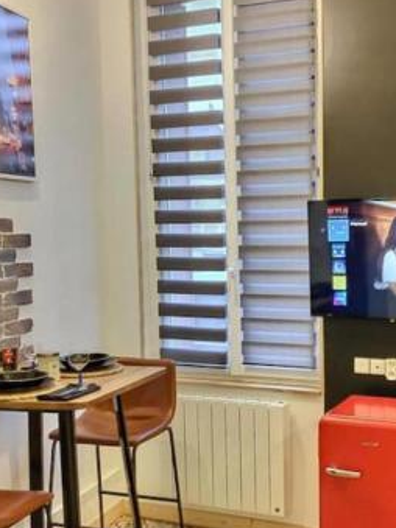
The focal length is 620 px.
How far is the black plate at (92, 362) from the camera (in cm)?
244.3
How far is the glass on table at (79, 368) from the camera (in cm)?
240.6
